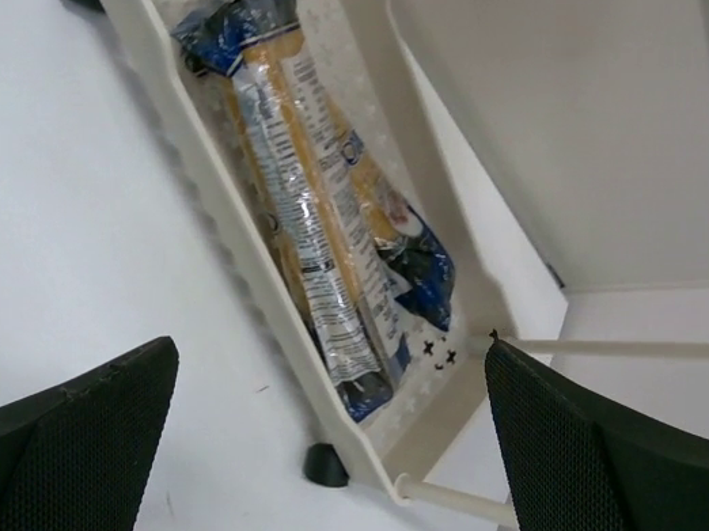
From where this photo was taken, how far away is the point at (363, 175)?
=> Around 37.5 cm.
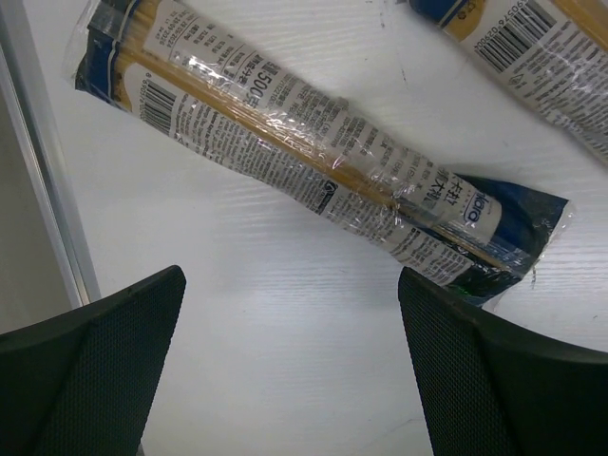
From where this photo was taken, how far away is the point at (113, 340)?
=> Around 9.5 cm.
